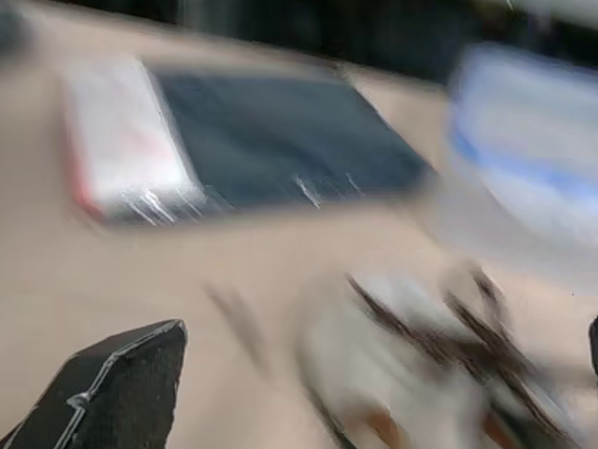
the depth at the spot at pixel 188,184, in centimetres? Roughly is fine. 33 cm
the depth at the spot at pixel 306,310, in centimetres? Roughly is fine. 27 cm
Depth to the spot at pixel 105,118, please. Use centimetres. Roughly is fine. 38 cm
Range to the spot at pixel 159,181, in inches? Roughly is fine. 13 in
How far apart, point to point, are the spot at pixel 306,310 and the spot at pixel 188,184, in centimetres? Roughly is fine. 11 cm
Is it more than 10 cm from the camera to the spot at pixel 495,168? yes
